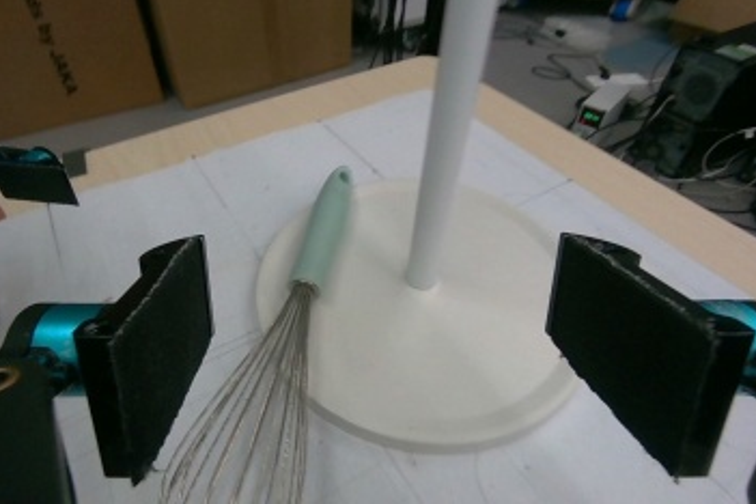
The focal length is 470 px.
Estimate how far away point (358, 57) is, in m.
2.182
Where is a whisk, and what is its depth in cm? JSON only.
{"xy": [238, 464], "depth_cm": 23.2}
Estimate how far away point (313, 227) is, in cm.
30.9
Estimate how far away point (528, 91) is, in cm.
189.2
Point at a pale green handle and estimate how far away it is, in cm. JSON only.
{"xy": [330, 212], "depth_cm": 31.8}
